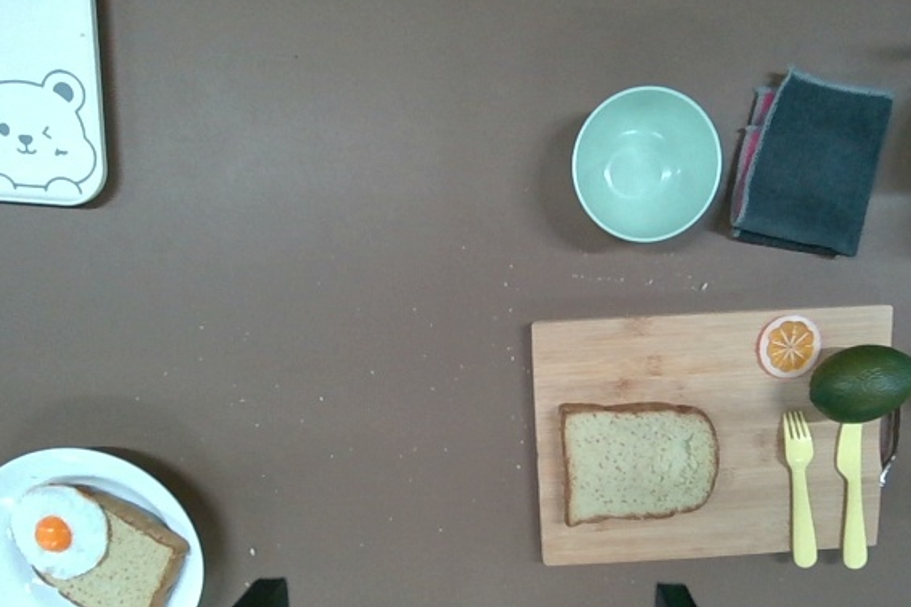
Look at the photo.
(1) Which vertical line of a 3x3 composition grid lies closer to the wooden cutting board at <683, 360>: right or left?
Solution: Right
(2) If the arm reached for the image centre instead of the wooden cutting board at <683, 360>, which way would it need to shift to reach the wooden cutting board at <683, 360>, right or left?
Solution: Right
